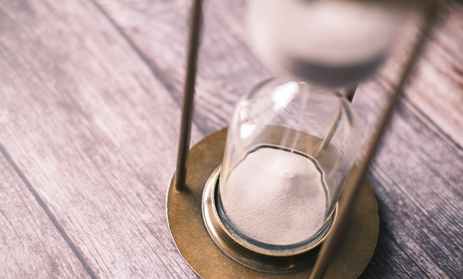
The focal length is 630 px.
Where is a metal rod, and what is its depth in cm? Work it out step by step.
Pixel: (337, 119)
Opposite edges: (317, 156), (355, 83)
Apparent size = sqrt((355 - 317)^2 + (156 - 83)^2) = 82 px
Physical size ≈ 3.3 cm
Depth = focal length * physical size / apparent size = 630 * 3.3 / 82 = 25.4 cm
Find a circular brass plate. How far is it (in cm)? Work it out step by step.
Pixel: (230, 268)
Opposite edges: (167, 205), (372, 251)
Apparent size = sqrt((372 - 167)^2 + (251 - 205)^2) = 210 px
Physical size ≈ 8.2 cm
Depth = focal length * physical size / apparent size = 630 * 8.2 / 210 = 24.6 cm
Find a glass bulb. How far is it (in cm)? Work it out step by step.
Pixel: (287, 161)
Opposite edges: (262, 241), (309, 85)
Apparent size = sqrt((309 - 262)^2 + (241 - 85)^2) = 163 px
Physical size ≈ 6.4 cm
Depth = focal length * physical size / apparent size = 630 * 6.4 / 163 = 24.7 cm
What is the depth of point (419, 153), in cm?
28.1
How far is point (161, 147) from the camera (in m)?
0.277
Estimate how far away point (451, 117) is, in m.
0.295
